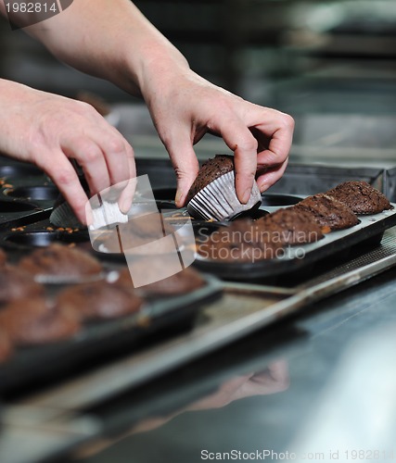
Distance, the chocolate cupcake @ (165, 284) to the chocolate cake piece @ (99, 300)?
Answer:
Roughly 6.7 centimeters.
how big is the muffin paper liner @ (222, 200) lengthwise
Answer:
Somewhere around 7.2 centimeters.
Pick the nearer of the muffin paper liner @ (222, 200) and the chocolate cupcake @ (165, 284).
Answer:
Closer: the chocolate cupcake
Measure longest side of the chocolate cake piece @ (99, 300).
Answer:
Looks like 6.1 centimeters.
